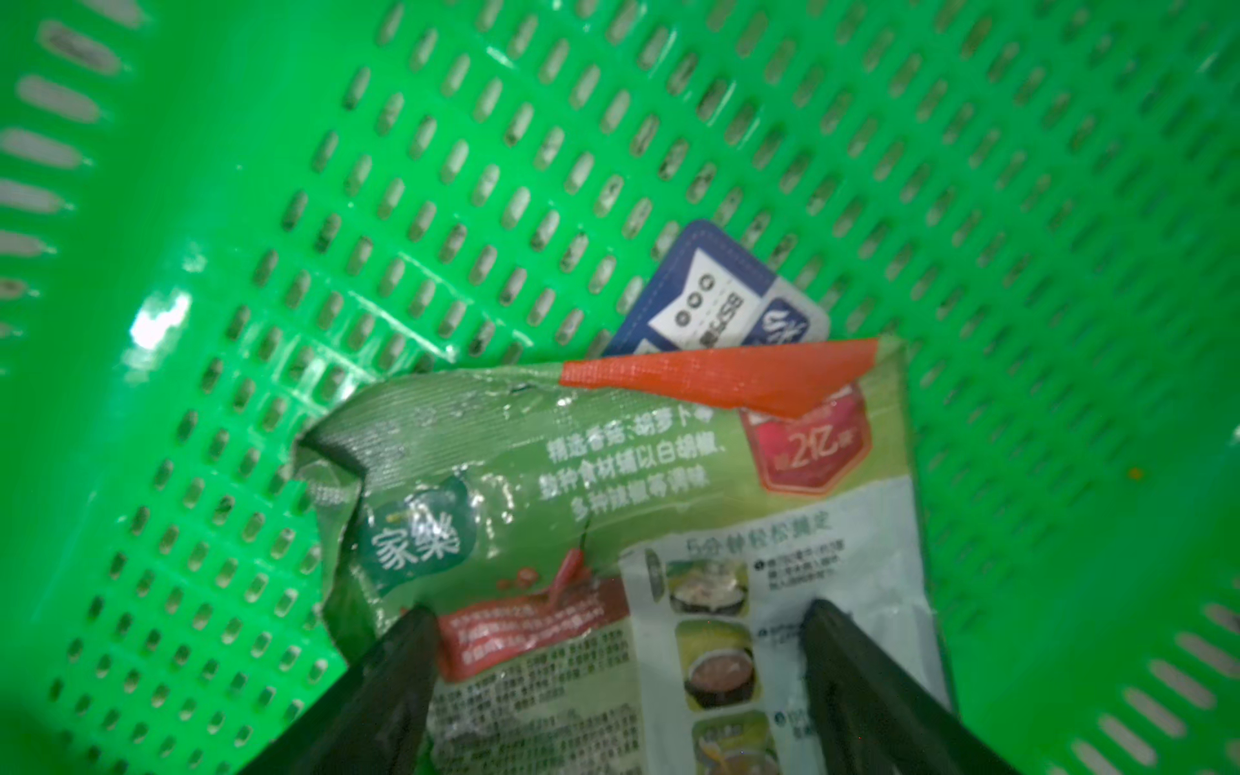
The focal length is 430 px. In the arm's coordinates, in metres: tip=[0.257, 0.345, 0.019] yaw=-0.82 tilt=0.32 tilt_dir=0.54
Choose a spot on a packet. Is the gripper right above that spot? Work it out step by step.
Packet: pixel (617, 515)
Spot straight below the gripper: (617, 626)
Offset right in the image ≈ -0.001 m
Offset up in the image ≈ 0.028 m
Image right, in the arm's axes = (cos(yaw), sin(yaw)) = (cos(-0.82), sin(-0.82)) = (0.682, -0.731)
Image up, in the arm's axes = (-sin(yaw), cos(yaw)) = (0.731, 0.682)
Move = offset right × image right + offset up × image up = -0.001 × (0.682, -0.731) + 0.028 × (0.731, 0.682) = (0.020, 0.020) m
Target = tip + move = (0.257, 0.345) + (0.020, 0.020) = (0.277, 0.365) m
Distance to move = √(0.020² + 0.020²) = 0.028 m
Lined up (within 0.02 m)? 0.028 ≥ 0.02, so no
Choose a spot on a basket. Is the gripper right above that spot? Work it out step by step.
Basket: pixel (316, 197)
Spot straight below the gripper: (617, 626)
Offset right in the image ≈ -0.057 m
Offset up in the image ≈ 0.083 m
Image right, in the arm's axes = (cos(yaw), sin(yaw)) = (cos(-0.82), sin(-0.82)) = (0.682, -0.731)
Image up, in the arm's axes = (-sin(yaw), cos(yaw)) = (0.731, 0.682)
Move = offset right × image right + offset up × image up = -0.057 × (0.682, -0.731) + 0.083 × (0.731, 0.682) = (0.022, 0.098) m
Target = tip + move = (0.257, 0.345) + (0.022, 0.098) = (0.279, 0.443) m
Distance to move = √(0.022² + 0.098²) = 0.100 m
Lined up (within 0.02 m)? 0.100 ≥ 0.02, so no
